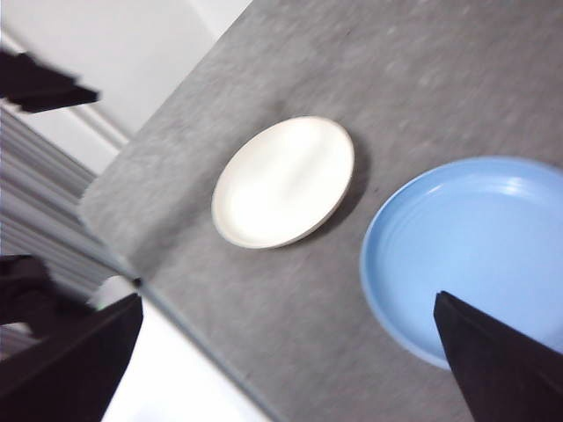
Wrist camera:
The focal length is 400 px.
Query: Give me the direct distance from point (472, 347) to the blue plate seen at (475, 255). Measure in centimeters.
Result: ~28.1 centimeters
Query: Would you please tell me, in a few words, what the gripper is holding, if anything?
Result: Nothing, it appears empty.
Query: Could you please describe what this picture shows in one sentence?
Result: A white plate and a blue plate rest on a grey surface, with dark gripper fingers visible at the bottom corners.
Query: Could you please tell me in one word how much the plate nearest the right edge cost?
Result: Unknown
